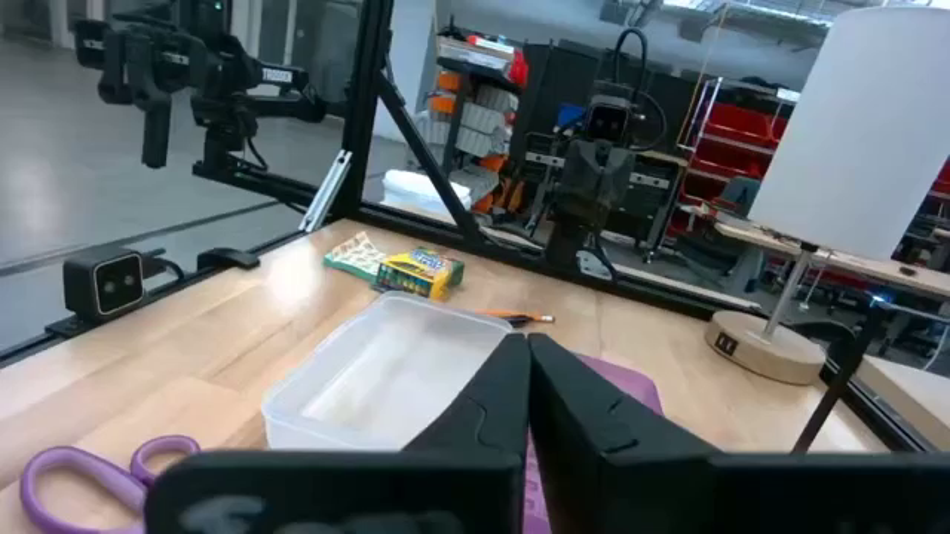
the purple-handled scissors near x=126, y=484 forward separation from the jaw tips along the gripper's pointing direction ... 101 millimeters
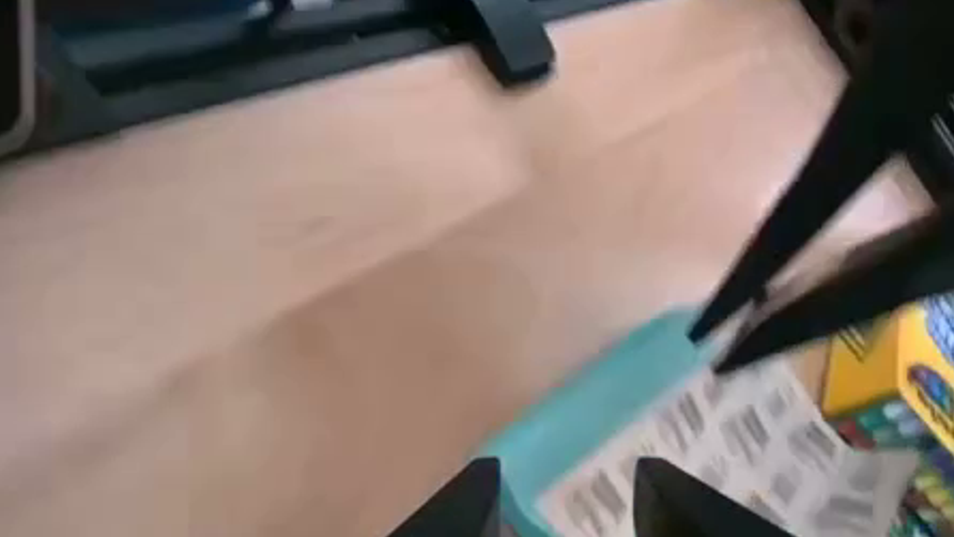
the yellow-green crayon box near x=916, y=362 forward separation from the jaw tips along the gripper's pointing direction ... 118 millimeters
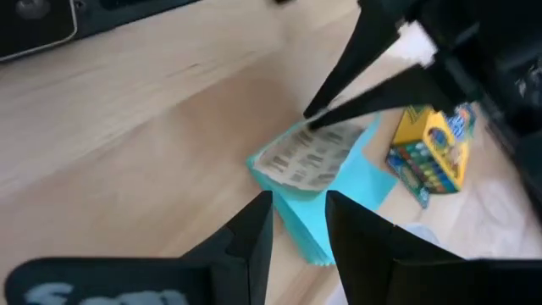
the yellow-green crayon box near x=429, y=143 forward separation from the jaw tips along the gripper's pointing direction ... 113 millimeters
